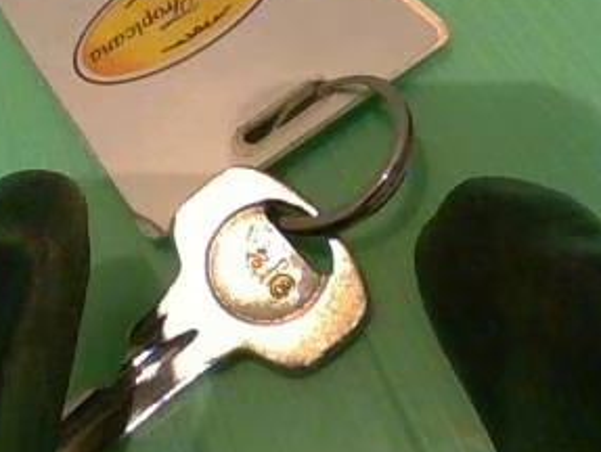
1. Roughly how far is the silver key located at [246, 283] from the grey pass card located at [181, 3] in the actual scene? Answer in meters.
I'd say 0.054 m.
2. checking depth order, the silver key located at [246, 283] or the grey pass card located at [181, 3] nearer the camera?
The silver key.
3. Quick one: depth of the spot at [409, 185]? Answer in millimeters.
120 mm or so.
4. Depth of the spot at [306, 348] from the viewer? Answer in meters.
0.107 m, roughly.
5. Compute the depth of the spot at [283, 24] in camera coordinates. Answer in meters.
Maybe 0.130 m.
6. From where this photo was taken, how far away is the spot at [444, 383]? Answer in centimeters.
Estimated at 10.6 cm.
